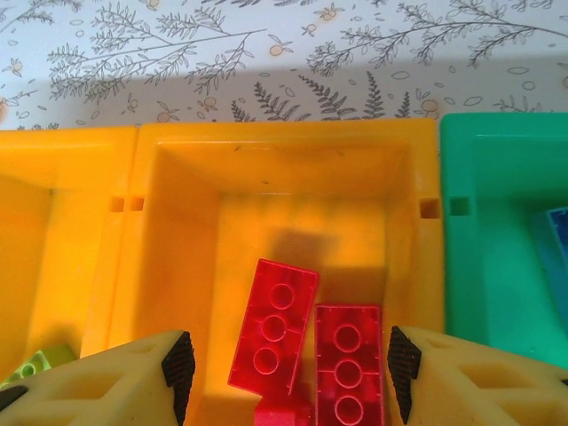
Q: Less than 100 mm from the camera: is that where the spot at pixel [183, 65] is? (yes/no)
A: no
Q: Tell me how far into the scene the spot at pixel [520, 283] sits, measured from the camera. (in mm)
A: about 177 mm
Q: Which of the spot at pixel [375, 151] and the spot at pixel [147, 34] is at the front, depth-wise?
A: the spot at pixel [375, 151]
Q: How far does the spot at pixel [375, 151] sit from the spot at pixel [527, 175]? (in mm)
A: about 76 mm
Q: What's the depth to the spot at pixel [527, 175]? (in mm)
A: about 156 mm
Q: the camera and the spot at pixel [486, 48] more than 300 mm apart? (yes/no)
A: no
